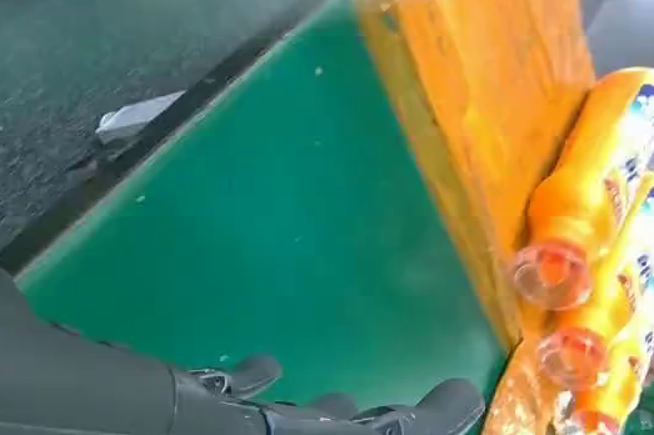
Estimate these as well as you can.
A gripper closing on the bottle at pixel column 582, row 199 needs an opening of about 7.7 cm.
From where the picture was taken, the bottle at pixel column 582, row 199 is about 44.7 cm away.
